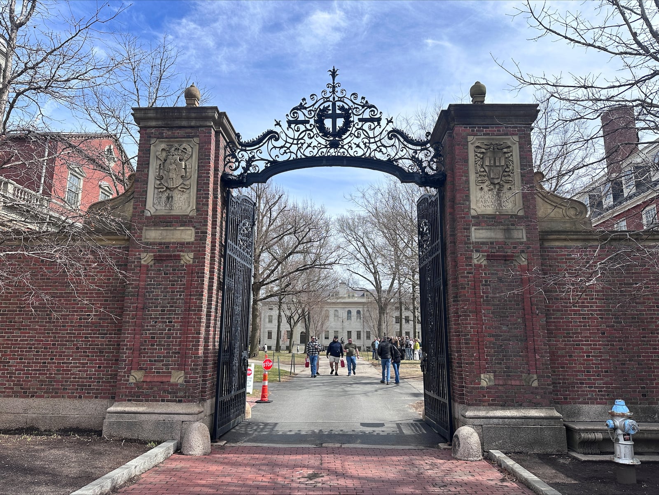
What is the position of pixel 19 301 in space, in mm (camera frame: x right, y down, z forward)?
(-5486, 956, 8188)

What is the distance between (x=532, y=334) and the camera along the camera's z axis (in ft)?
24.8

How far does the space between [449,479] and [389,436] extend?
2.63 metres

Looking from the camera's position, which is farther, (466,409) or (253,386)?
(253,386)

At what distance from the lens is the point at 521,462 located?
6.55m

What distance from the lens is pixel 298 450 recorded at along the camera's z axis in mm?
7434

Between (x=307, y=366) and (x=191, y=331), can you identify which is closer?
(x=191, y=331)

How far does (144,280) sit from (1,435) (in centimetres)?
331

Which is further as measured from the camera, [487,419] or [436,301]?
[436,301]

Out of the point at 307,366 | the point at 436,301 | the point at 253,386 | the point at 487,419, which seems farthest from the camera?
the point at 307,366

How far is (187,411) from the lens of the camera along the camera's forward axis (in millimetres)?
7363

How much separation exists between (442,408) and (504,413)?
54.3 inches

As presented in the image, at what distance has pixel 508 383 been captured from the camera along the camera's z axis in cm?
743

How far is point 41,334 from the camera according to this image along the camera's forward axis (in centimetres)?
806

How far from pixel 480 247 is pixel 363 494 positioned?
14.4ft

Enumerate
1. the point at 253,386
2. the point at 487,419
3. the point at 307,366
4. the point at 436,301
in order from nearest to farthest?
the point at 487,419
the point at 436,301
the point at 253,386
the point at 307,366

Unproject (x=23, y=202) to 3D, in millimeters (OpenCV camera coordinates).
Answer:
(-4500, -655, 6797)

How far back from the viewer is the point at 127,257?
8.20 meters

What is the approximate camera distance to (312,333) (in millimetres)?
68312

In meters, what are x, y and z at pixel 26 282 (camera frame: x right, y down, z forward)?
(-5.04, 0.58, 7.70)

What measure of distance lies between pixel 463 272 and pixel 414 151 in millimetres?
2533

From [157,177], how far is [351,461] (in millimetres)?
5755

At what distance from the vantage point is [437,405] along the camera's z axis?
8.79 meters
